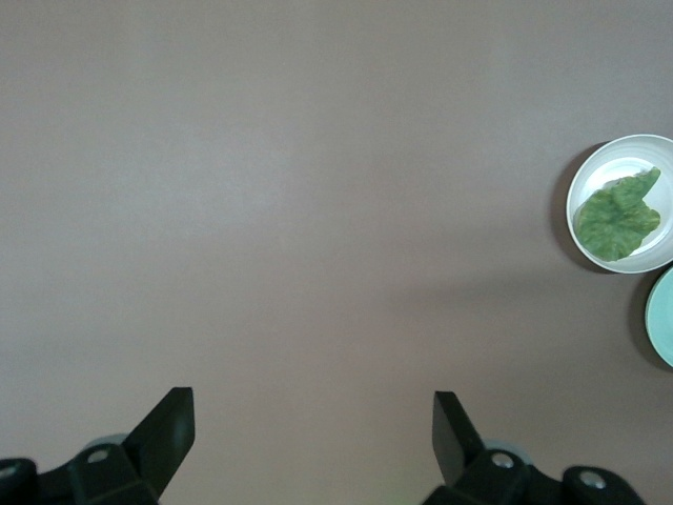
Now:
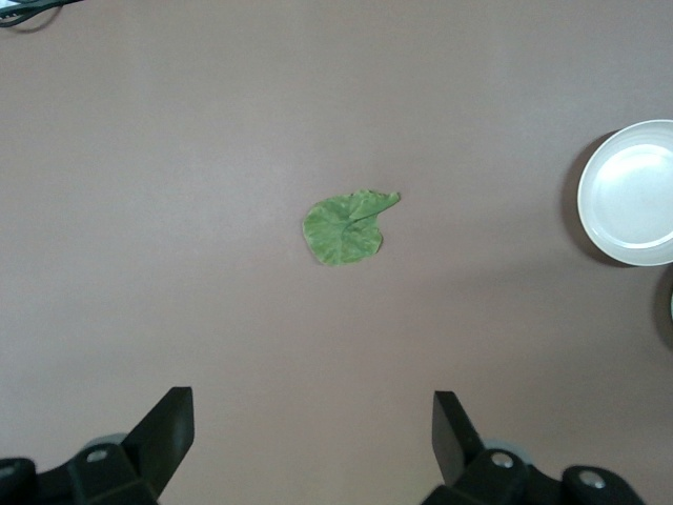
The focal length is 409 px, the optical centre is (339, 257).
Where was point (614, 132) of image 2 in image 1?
[604, 142]
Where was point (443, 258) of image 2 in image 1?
[434, 254]
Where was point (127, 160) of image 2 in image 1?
[121, 134]
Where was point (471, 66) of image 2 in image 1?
[474, 68]
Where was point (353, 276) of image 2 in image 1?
[345, 266]
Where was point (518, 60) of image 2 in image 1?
[519, 66]
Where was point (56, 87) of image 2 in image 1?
[48, 52]
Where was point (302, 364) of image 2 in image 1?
[287, 352]
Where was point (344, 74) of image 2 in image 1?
[349, 65]
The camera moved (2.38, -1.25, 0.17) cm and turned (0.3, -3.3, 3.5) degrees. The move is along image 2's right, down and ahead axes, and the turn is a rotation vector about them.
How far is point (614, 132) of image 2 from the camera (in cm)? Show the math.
In image 1: (604, 142)
Lens distortion: small
Corrected for the turn = (604, 142) rotated by (-0.3, 3.3, -3.5) degrees = (630, 122)
Parallax in x = 630 - 614 = 16 px
Pixels from centre = 630 - 339 = 291 px
Depth = (focal length * move right - pixels from centre * move ahead) / parallax = (409 * 2.38 - 291 * 0.17) / 16 = (973.42 - 49.47) / 16 = 923.95 / 16 = 57.7 cm
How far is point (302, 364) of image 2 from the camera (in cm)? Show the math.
In image 1: (287, 352)
Lens distortion: small
Corrected for the turn = (287, 352) rotated by (-0.3, 3.3, -3.5) degrees = (317, 356)
Parallax in x = 317 - 302 = 15 px
Pixels from centre = 317 - 339 = -22 px
Depth = (focal length * move right - pixels from centre * move ahead) / parallax = (409 * 2.38 - (-22) * 0.17) / 15 = (973.42 - (-3.74)) / 15 = 977.16 / 15 = 65.1 cm
